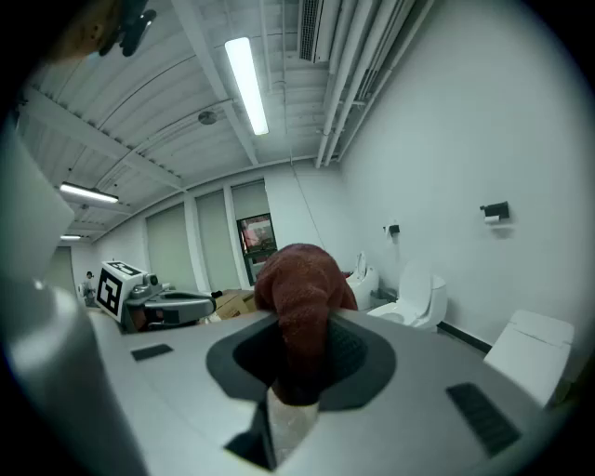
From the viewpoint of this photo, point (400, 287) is 108.7 centimeters away.
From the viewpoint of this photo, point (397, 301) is 105.1 centimeters away.
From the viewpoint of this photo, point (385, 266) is 186.0 centimeters away.
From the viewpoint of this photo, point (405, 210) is 128.4 centimeters away.
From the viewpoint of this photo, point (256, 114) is 123.9 centimeters away.
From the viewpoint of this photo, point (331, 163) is 268.4 centimeters away.
